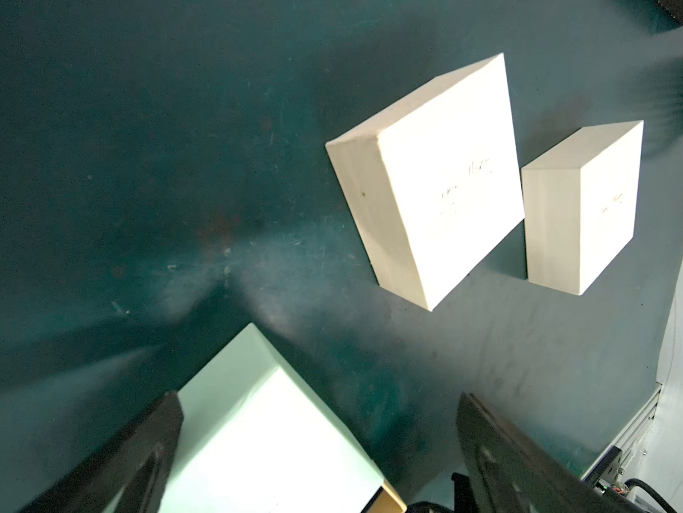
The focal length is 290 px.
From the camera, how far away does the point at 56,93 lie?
78mm

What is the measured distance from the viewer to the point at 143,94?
8.9 cm

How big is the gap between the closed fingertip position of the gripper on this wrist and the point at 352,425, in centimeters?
8.9

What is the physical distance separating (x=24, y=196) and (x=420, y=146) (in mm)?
131

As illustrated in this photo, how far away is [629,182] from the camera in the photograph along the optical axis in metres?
0.224

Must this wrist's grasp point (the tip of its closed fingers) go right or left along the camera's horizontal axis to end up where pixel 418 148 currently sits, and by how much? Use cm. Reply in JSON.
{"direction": "right", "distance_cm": 3.5}

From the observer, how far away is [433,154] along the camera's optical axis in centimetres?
11.5

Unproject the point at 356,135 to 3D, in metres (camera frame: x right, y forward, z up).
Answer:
(0.005, 0.110, 0.043)

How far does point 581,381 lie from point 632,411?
0.294 m

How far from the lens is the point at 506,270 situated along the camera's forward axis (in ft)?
0.750

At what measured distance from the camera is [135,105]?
8.9cm

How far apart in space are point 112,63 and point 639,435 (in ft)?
2.882

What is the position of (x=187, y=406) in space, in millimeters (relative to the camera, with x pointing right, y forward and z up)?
(-57, 103, -52)

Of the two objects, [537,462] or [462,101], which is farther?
[462,101]

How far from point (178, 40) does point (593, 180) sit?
0.785 ft

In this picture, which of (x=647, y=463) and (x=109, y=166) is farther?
(x=647, y=463)

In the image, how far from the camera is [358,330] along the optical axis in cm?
16.0

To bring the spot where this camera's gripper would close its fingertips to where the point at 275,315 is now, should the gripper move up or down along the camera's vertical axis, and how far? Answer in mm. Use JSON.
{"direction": "up", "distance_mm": 23}

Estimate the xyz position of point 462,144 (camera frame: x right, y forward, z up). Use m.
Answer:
(0.050, 0.122, 0.044)

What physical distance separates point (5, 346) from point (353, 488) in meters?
0.137

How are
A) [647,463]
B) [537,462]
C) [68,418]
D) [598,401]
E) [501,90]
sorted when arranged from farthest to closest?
[647,463] > [598,401] > [501,90] > [68,418] > [537,462]

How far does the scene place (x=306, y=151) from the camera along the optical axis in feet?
0.405

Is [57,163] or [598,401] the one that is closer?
[57,163]

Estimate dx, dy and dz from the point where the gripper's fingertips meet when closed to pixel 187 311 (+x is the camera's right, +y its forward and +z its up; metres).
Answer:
(-0.055, 0.014, 0.028)

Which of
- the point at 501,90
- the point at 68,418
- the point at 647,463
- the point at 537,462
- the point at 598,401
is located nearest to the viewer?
the point at 537,462

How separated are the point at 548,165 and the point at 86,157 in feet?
0.824

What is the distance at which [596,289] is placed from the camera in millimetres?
332
